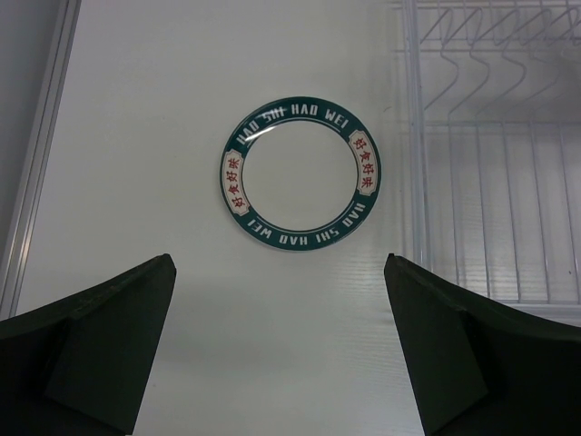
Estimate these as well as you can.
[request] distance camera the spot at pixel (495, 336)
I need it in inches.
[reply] Looks like 2.7 inches.
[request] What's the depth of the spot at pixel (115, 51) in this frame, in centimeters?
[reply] 45.8 centimeters, roughly.
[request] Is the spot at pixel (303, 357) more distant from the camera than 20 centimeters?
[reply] yes
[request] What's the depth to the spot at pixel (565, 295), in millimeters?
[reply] About 373 millimeters from the camera.
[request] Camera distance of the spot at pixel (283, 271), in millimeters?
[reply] That's 391 millimeters.
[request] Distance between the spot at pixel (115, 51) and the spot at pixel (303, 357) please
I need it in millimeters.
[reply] That's roughly 445 millimeters.
